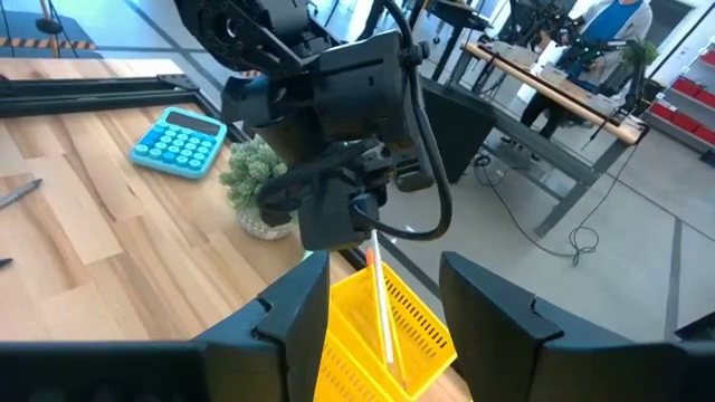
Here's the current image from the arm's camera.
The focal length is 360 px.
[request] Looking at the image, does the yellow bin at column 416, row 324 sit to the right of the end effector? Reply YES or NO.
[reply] YES
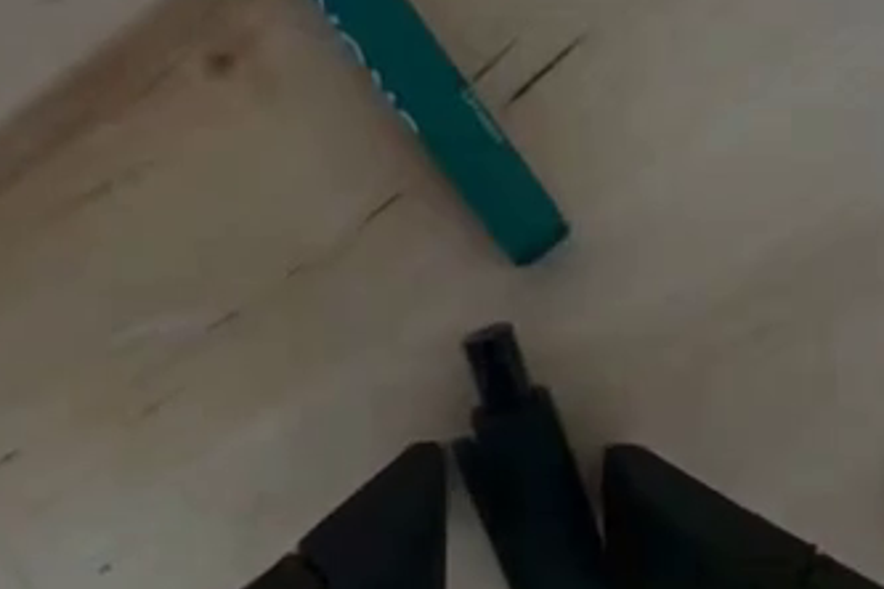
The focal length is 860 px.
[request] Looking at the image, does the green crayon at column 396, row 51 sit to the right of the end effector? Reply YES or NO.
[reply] NO
